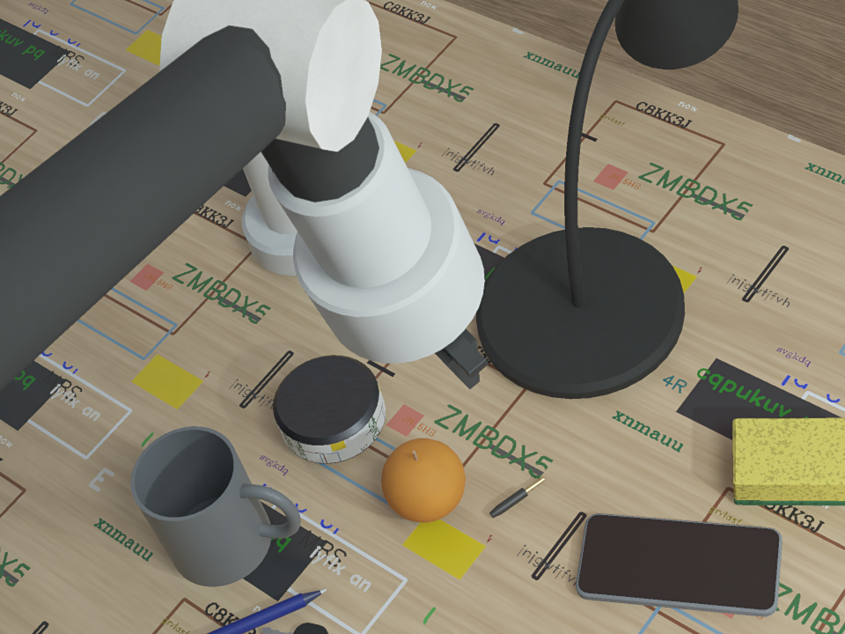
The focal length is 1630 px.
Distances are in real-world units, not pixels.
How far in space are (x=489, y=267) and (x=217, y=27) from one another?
74.8 cm

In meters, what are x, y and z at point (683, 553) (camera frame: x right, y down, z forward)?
(0.186, 0.169, 1.161)

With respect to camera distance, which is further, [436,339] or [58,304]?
[436,339]

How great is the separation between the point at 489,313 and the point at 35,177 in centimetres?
79.3

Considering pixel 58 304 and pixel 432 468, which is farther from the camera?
pixel 432 468

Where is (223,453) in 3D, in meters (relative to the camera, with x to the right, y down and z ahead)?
(-0.148, 0.102, 1.209)

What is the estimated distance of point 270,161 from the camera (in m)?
0.688

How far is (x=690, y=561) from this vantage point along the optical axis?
1.156 meters

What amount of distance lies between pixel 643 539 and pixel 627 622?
0.063m

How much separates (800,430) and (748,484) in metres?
0.058

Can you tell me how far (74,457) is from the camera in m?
1.319

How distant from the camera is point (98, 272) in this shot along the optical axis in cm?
53.3

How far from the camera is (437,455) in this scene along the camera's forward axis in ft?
3.911

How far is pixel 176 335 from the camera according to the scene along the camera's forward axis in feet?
4.522

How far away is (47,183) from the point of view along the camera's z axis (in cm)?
53.6

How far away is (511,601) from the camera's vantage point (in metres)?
1.171

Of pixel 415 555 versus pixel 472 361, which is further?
pixel 415 555
